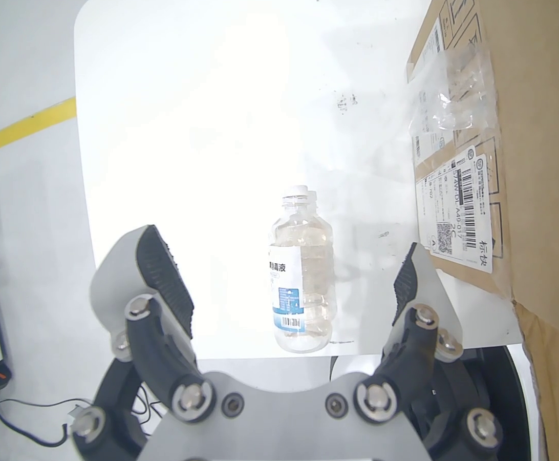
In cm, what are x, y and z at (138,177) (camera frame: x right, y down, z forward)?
(-20.6, -7.7, 35.9)

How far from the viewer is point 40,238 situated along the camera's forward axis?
3.903 ft

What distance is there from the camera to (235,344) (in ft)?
1.114

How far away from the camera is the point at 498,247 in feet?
0.440

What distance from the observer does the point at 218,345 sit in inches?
13.58

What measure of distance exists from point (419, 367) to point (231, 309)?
301 millimetres

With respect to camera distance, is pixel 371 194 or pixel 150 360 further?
pixel 371 194

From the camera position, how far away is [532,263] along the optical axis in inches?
4.12

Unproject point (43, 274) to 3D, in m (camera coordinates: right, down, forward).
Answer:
(-1.190, 0.223, 1.196)

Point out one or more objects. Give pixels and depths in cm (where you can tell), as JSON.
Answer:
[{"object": "table", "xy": [200, 112], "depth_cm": 33.4}, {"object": "clear bottle", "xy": [300, 288]}, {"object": "label", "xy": [460, 207], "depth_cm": 17.6}]

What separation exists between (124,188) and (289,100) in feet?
0.891

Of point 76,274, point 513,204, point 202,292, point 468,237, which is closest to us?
point 513,204

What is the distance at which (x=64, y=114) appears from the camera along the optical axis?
1.124m

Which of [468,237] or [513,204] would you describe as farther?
[468,237]

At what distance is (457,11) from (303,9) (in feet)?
0.721

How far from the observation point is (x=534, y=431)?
467 millimetres

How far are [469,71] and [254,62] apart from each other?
10.24 inches

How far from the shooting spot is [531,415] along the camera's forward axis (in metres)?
0.470
